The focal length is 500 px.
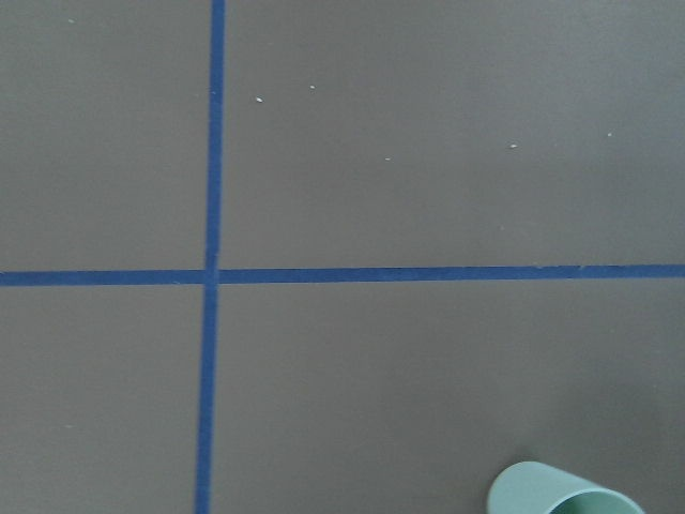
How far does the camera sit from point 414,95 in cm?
37.0

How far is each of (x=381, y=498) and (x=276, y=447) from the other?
3.19 inches

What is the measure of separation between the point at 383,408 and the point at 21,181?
0.296 metres

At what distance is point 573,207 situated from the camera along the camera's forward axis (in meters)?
0.373

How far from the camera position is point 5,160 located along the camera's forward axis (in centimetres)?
34.2

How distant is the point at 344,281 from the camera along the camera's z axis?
0.354 metres

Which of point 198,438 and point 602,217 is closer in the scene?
point 198,438

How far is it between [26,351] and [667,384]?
45.6cm

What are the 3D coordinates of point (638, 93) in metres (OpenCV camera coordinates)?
(0.230, -0.129, 0.385)

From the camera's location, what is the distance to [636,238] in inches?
14.78

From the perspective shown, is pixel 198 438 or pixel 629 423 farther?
pixel 629 423

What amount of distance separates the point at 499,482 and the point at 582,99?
0.953 ft

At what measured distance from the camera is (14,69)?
347 millimetres

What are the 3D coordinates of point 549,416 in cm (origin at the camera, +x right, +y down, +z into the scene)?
(15.0, 11.3, 35.9)

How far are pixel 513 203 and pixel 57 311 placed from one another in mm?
331

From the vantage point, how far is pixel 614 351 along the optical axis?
36.7 cm

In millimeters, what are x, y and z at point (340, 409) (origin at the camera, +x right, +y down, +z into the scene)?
(-1, 105, 347)

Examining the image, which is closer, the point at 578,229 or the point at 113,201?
the point at 113,201

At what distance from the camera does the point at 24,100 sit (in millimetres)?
346

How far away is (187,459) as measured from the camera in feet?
1.101

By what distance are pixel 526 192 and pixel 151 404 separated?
307mm
